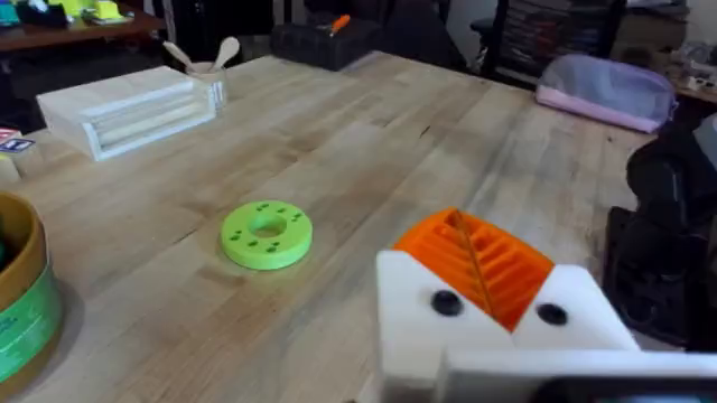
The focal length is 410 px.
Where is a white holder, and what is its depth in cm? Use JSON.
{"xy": [493, 326], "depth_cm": 10.3}
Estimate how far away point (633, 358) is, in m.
0.083
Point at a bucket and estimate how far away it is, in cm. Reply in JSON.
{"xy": [22, 296], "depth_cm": 24.4}
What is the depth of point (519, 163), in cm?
60.2
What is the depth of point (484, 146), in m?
0.640
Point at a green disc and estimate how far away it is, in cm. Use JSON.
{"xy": [267, 234], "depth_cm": 41.5}
